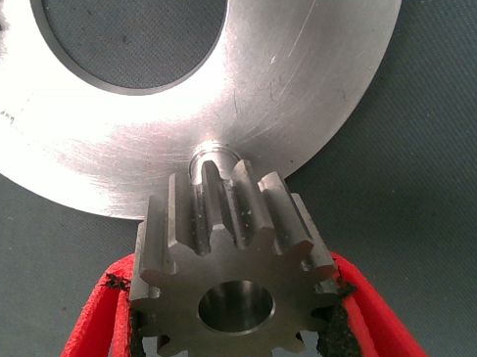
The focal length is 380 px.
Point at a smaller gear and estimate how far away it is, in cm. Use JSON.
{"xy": [234, 275], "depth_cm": 7.2}
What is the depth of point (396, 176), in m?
0.13
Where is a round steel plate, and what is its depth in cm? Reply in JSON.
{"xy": [308, 50], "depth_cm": 10.2}
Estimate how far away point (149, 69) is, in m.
0.11
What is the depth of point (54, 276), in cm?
15.0
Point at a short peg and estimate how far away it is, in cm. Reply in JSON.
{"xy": [211, 161], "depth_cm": 9.3}
